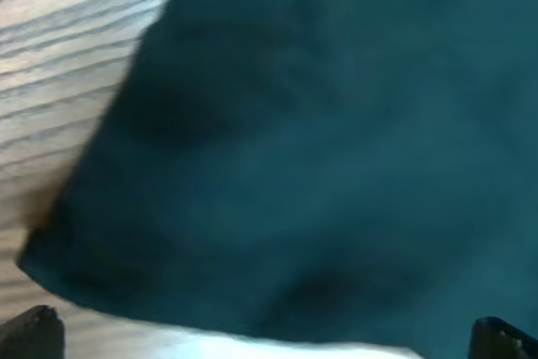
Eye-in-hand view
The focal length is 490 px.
Right now, the black fabric at (419, 145) is 10.2cm from the gripper tips.
